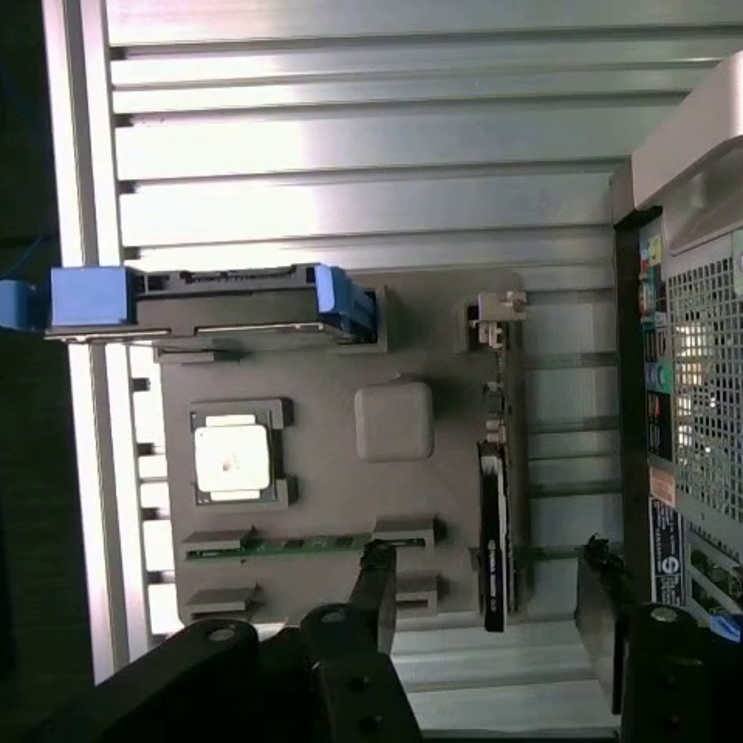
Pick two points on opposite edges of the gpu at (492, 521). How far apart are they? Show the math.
Physical size ~ 9.4 cm
Endpoints: (491, 441), (494, 630)
Size in the image = sqrt((494 - 491)**2 + (630 - 441)**2) = 189 px
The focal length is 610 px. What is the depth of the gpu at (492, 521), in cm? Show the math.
Distance from the camera = focal length * physical size / size in the image = 610 * 9.4 / 189 = 30.3 cm
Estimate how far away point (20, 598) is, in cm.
120.2
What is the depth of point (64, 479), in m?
1.199
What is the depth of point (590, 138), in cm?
37.1
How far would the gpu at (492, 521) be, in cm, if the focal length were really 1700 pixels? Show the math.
Distance from the camera = focal length * physical size / size in the image = 1700 * 9.4 / 189 = 84.6 cm
